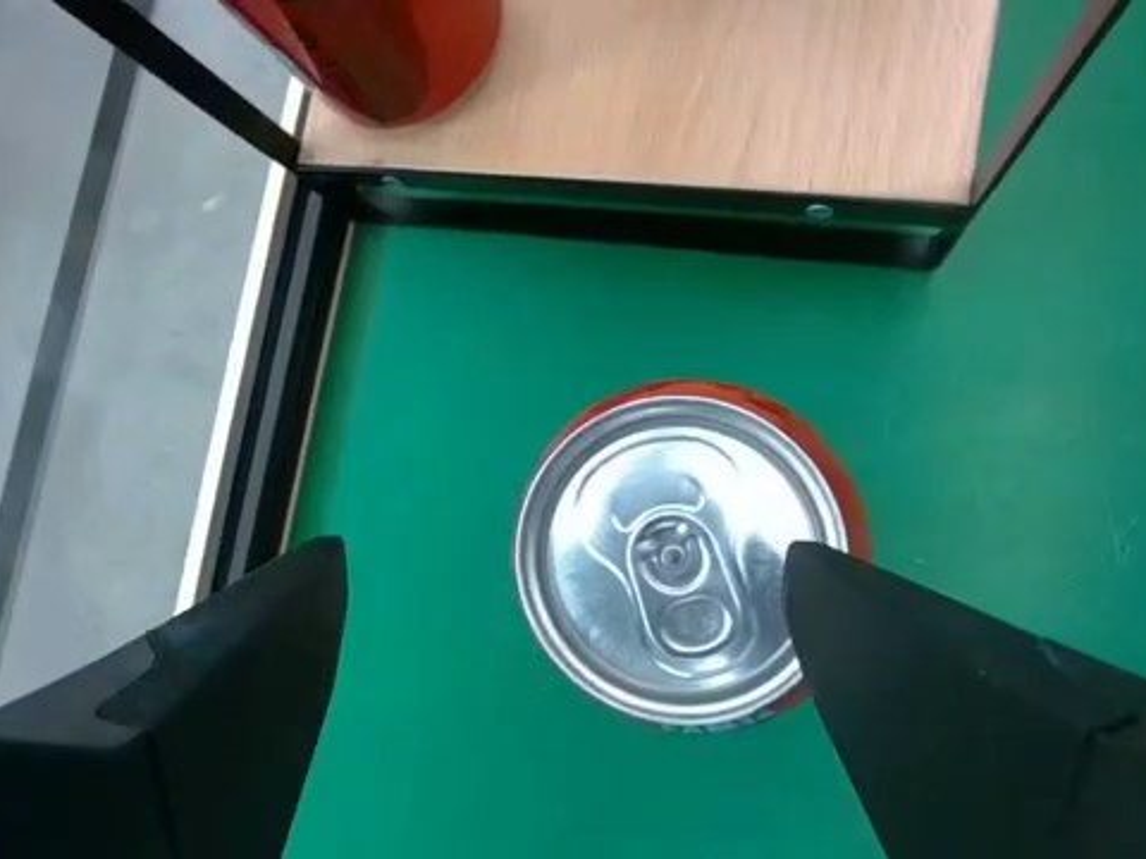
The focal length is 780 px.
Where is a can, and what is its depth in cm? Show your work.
Pixel: (688, 480)
Opposite edges: (615, 708), (754, 394)
Size in pixels = sqrt((754 - 615)^2 + (708 - 394)^2) = 343 px
True size ≈ 5.6 cm
Distance = focal length * true size / size in pixels = 780 * 5.6 / 343 = 12.7 cm
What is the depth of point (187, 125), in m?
1.393
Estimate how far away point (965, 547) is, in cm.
21.9
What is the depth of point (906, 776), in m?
0.080
